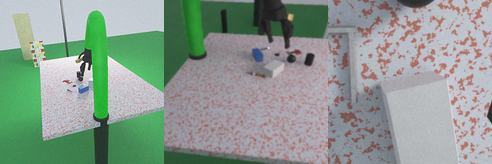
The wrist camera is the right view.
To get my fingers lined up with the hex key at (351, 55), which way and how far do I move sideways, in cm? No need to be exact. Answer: left 3
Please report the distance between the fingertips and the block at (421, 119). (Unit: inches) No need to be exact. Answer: 3
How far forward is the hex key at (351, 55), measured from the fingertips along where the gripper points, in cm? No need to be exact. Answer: 9
